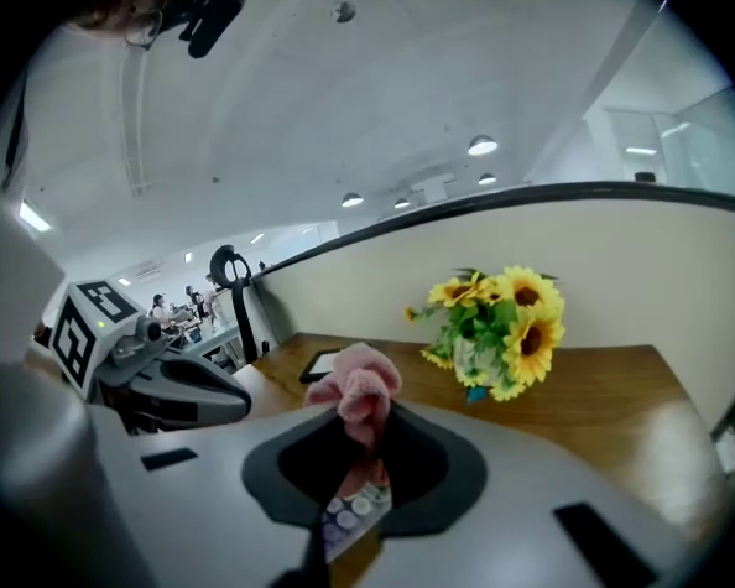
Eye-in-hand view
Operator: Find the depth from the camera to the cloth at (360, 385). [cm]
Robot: roughly 8.4 cm
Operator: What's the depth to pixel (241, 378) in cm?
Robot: roughly 47.0 cm
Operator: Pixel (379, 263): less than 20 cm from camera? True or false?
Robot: false
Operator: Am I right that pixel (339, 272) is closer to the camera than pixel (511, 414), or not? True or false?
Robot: false
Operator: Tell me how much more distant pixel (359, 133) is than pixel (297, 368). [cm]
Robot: roughly 261.1 cm
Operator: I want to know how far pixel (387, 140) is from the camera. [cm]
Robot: roughly 343.0 cm
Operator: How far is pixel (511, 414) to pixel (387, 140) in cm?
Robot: roughly 476.6 cm
